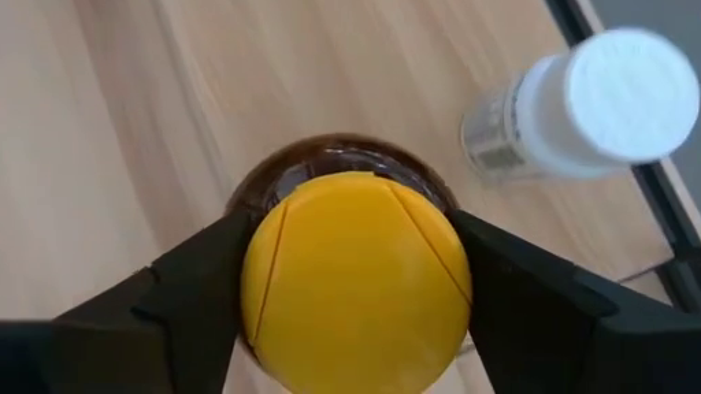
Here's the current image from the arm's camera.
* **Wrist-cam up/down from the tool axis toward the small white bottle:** Up
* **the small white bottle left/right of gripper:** Right
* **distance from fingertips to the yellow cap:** 0.03 m
